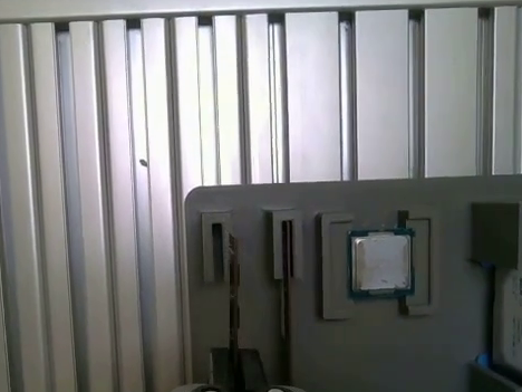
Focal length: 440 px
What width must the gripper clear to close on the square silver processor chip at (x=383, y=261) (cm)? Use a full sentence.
The real-world width of the square silver processor chip at (x=383, y=261) is close to 3 centimeters.

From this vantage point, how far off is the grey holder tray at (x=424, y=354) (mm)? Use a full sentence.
In this image, the depth of the grey holder tray at (x=424, y=354) is roughly 249 millimeters.

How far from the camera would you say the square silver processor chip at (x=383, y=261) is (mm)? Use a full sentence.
The distance between the lens and the square silver processor chip at (x=383, y=261) is 234 millimeters.

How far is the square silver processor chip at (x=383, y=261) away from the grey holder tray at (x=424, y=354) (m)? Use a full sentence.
The grey holder tray at (x=424, y=354) lies at a distance from the square silver processor chip at (x=383, y=261) of about 0.06 meters.

